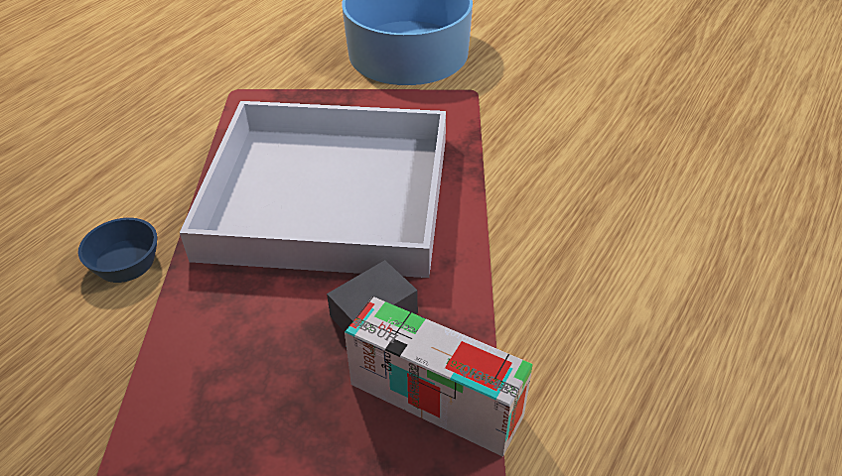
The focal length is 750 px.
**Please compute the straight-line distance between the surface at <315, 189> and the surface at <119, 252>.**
Roughly 151 mm.

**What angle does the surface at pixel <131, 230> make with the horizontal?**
Roughly 70°.

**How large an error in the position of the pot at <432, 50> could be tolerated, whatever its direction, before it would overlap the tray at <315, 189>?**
Roughly 79 mm.

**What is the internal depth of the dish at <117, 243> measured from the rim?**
Roughly 15 mm.

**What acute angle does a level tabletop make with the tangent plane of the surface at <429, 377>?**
Roughly 90°.

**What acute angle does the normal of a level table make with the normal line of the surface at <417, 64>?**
Roughly 87°.

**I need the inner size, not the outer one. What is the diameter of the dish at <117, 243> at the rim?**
Roughly 49 mm.

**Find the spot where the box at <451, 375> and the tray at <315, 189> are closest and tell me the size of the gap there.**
Roughly 65 mm.

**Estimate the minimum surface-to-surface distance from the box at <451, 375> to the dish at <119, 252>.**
Roughly 174 mm.

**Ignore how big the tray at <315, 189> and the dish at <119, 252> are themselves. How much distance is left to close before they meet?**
Roughly 20 mm.

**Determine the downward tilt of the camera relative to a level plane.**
Roughly 45°.

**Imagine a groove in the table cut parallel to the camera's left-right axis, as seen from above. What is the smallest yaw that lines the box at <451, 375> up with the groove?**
Roughly 29°.

